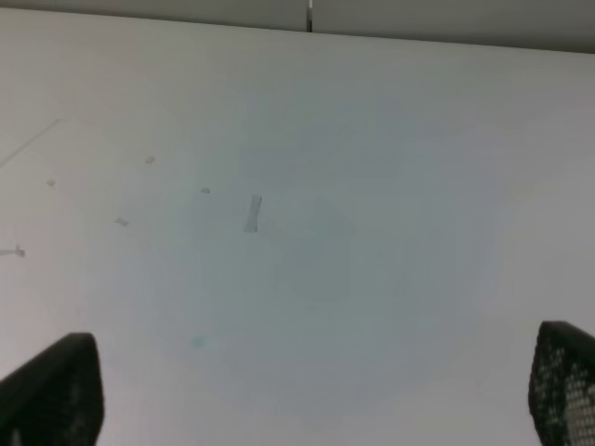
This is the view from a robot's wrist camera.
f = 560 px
Q: Is the closest approach of the TCP's axis to the scuffs at (252,212) within 4.4 centimeters?
A. No
B. Yes
A: A
Q: In this picture, how far from the camera is the scuffs at (252,212)?
A. 48.8 centimeters
B. 25.3 centimeters
A: A
